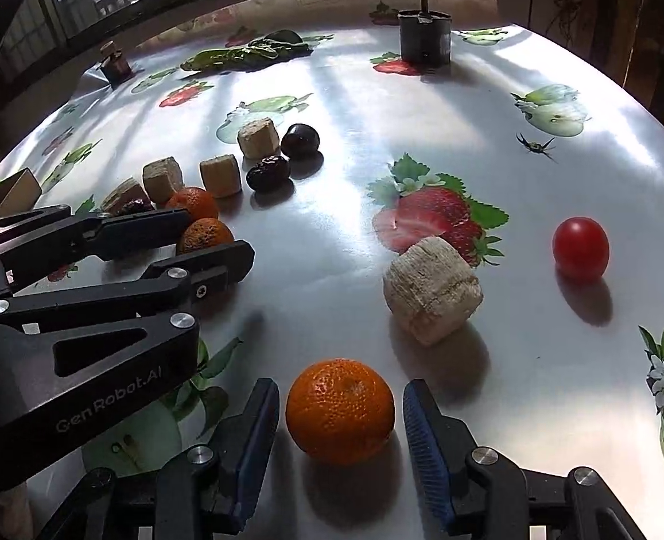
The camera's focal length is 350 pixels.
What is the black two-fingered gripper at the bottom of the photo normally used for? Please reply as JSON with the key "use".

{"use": "grasping and holding objects"}

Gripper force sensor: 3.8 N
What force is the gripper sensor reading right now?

3.8 N

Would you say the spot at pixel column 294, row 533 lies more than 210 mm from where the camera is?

no

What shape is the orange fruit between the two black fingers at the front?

Round, like a ball

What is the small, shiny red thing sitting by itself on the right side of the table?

A cherry tomato

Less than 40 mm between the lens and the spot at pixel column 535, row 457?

no

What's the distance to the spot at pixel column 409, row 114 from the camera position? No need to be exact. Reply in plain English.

Approximately 257 mm.

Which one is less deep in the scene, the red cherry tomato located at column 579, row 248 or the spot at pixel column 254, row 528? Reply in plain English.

The spot at pixel column 254, row 528 is nearer the lens.

